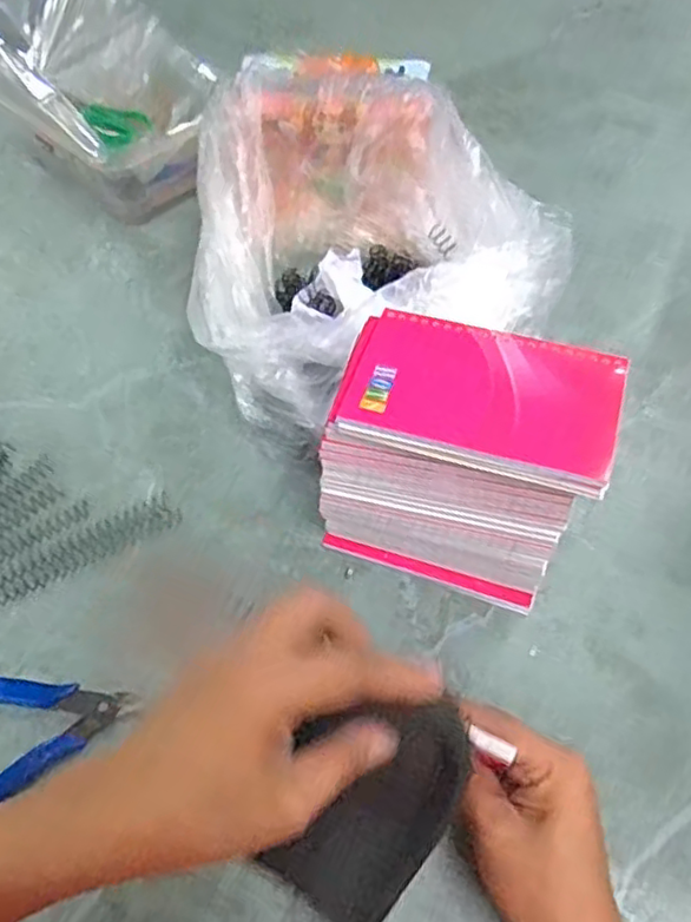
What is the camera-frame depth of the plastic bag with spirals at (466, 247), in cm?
52.4
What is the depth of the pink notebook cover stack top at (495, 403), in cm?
36.7
